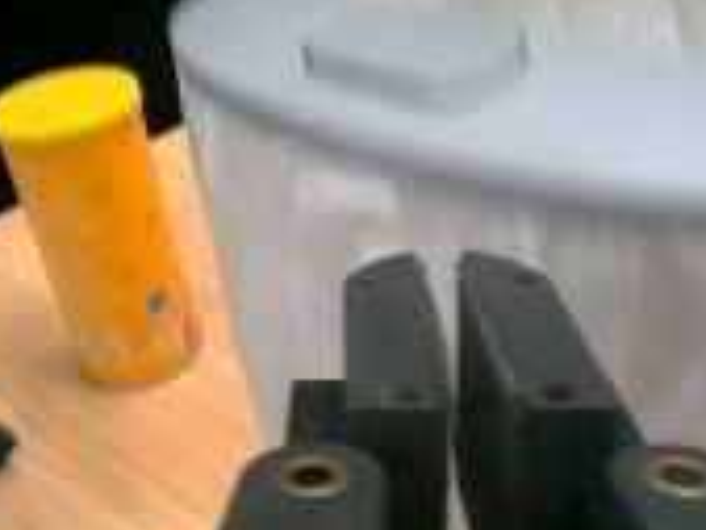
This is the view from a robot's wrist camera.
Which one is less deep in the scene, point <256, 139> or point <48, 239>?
point <256, 139>
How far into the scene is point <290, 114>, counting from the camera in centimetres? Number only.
14.9
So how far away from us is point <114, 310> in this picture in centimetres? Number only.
45.1
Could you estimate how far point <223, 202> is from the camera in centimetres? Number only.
17.4
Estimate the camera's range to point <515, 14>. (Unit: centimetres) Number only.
29.3
